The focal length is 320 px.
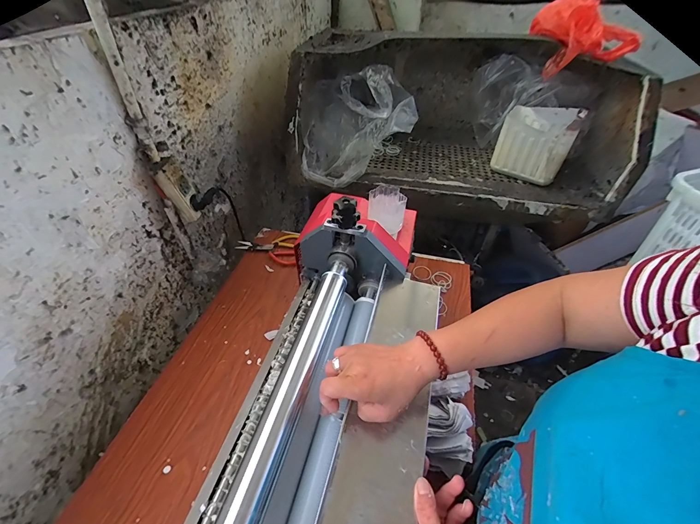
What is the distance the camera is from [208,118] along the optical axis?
0.81 meters

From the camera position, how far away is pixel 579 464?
217 millimetres

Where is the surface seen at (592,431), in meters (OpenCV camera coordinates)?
(0.172, 0.120, 0.225)

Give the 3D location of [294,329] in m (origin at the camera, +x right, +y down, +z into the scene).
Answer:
(-0.092, 0.113, 0.528)

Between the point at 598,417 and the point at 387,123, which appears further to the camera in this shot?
the point at 387,123

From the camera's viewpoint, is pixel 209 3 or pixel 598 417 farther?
pixel 209 3

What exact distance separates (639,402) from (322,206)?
2.086ft

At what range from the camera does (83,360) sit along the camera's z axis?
0.58 meters

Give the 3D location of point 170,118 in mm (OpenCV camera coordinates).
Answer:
(-387, -310, 687)

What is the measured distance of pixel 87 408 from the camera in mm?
603

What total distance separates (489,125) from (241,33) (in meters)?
0.84

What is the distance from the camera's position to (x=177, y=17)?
659 millimetres

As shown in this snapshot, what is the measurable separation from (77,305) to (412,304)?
574 mm

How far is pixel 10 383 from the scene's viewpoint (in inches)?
18.42

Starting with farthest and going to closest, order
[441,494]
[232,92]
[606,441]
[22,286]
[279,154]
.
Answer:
[279,154] > [232,92] > [22,286] > [441,494] > [606,441]

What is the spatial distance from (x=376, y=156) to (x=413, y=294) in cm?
73.8

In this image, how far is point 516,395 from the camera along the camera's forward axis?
134.5 cm

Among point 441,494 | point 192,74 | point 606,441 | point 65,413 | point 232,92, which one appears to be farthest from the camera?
point 232,92

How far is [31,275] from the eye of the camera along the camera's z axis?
470mm

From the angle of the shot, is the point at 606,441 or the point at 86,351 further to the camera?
the point at 86,351

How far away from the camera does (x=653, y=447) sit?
19.4cm

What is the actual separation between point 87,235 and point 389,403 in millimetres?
569

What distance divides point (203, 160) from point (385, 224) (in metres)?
0.52
